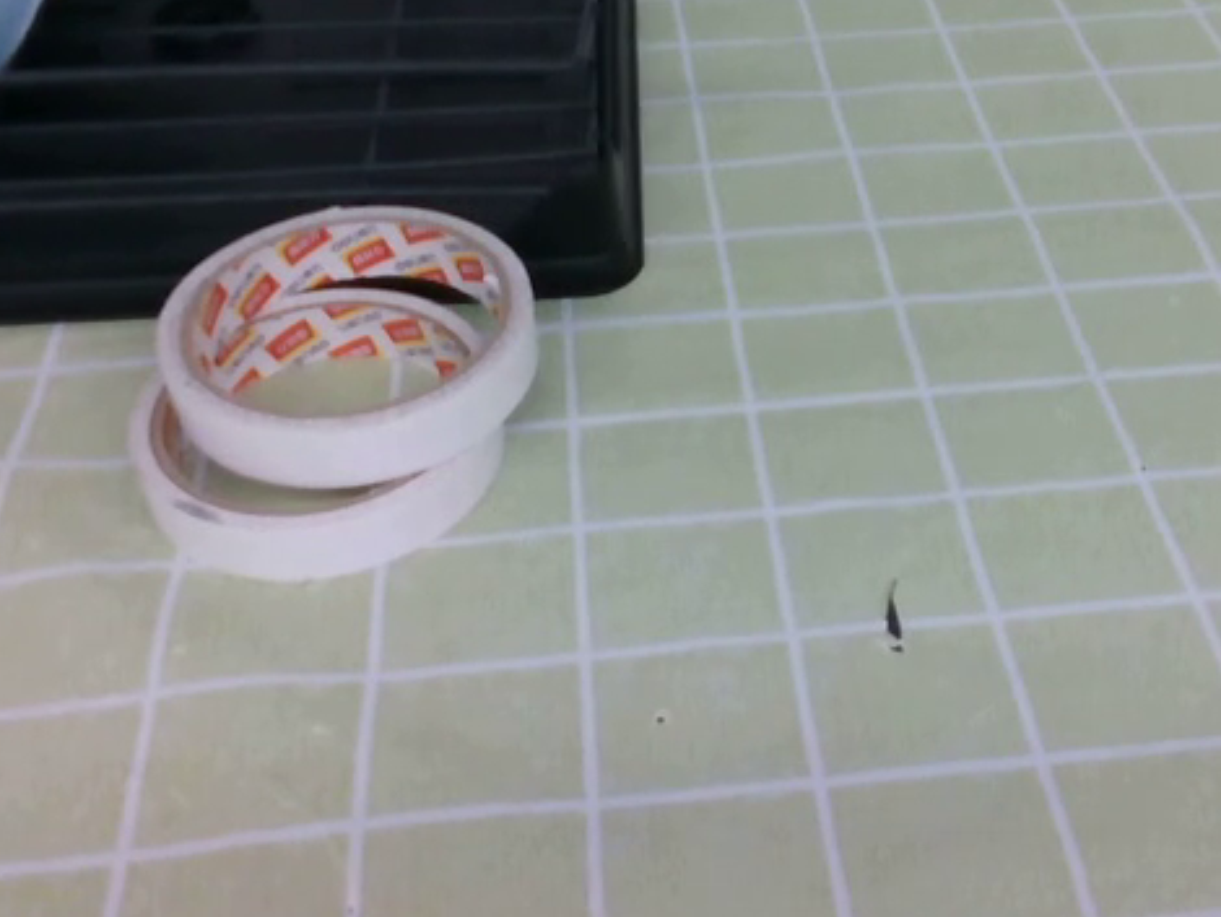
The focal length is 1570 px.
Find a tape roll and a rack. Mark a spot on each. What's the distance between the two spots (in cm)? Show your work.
Tape roll: at (276, 300), depth ≈ 43.3 cm
Rack: at (289, 32), depth ≈ 55.1 cm
Gap in the image plane ≈ 10.2 cm
Depth gap = 55.1 - 43.3 = 11.8 cm
Total distance = sqrt(gap in the image plane^2 + depth gap^2) = sqrt(10.2^2 + 11.8^2) = 15.6 cm
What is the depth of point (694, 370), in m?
0.451
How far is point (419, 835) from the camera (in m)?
0.338
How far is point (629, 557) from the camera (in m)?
0.398
